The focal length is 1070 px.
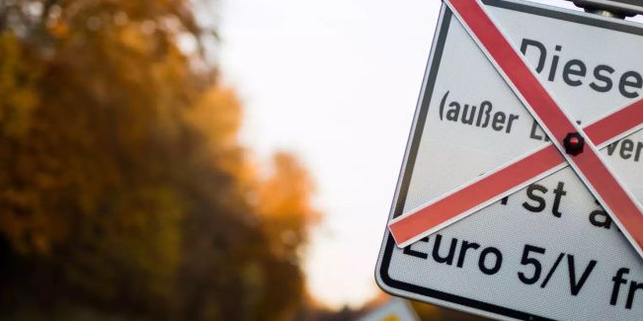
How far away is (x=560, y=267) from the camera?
212 centimetres

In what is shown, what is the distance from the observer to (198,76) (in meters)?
27.8

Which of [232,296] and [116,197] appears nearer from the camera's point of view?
[116,197]

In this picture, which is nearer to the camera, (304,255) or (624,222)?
(624,222)

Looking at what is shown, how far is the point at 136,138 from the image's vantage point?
3076cm

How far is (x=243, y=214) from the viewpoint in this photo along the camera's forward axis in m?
48.3

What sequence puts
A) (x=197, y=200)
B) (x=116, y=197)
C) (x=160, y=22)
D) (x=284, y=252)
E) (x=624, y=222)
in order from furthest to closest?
(x=284, y=252), (x=197, y=200), (x=116, y=197), (x=160, y=22), (x=624, y=222)

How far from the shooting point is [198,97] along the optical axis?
28.6 meters

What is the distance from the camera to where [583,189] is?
2.09 m

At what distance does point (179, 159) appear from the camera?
40828 mm

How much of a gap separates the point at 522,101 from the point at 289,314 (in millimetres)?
63138

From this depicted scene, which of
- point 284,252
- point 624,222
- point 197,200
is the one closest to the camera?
point 624,222

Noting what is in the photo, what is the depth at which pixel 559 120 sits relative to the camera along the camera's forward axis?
6.94ft

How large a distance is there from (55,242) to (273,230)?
62.6 ft

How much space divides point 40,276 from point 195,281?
11214mm

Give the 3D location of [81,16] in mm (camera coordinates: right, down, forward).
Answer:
(-5704, -3427, 25424)

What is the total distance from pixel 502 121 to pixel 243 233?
47077mm

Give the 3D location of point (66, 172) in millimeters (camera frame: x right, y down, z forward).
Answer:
(-6450, 300, 27136)

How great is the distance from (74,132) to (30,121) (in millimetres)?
1568

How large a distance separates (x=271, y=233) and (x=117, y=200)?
65.6 ft

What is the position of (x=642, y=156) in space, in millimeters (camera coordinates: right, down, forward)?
(631, -8, 2097)

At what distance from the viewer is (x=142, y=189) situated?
35.1 m

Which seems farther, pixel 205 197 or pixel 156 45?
pixel 205 197
